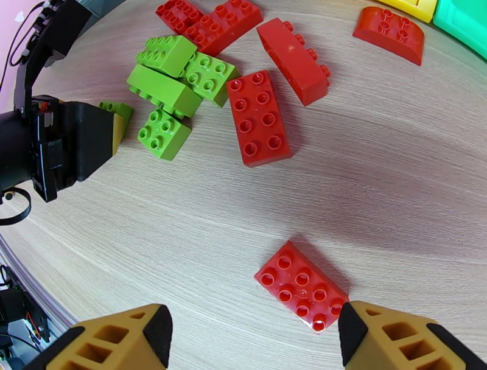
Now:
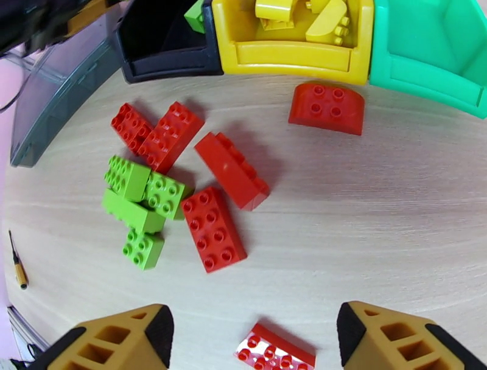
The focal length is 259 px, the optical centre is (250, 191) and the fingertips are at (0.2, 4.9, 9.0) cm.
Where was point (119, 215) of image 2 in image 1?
[147, 92]
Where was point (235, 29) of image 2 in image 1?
out of view
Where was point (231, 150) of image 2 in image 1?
[298, 36]
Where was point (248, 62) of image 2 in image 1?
out of view
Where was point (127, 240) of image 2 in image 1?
[149, 121]
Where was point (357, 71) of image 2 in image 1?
[424, 7]
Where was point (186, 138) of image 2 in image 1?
[242, 27]
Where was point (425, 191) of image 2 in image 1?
[473, 135]
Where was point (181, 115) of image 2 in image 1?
[242, 4]
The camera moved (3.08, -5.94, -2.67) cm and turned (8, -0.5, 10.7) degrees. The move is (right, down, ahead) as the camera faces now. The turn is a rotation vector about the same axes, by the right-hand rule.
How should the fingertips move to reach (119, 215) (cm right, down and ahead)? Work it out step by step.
In image 1: (147, 92)
Lens distortion: too large to triangulate
Depth by eye ≈ 21.5 cm
Right of the camera ≈ -12.2 cm
Down from the camera ≈ 2.3 cm
Offset = (right, down, depth) − fingertips = (-12.2, 2.3, 21.5) − (0.2, 4.9, 9.0) = (-12.4, -2.6, 12.5) cm
Between the fingers? no
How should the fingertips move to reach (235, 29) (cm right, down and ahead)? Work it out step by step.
In image 1: out of view, so can't triangulate
Depth by eye ≈ 18.3 cm
Right of the camera ≈ -1.3 cm
Down from the camera ≈ -13.6 cm
Offset = (right, down, depth) − fingertips = (-1.3, -13.6, 18.3) − (0.2, 4.9, 9.0) = (-1.5, -18.5, 9.3) cm
Between the fingers? no
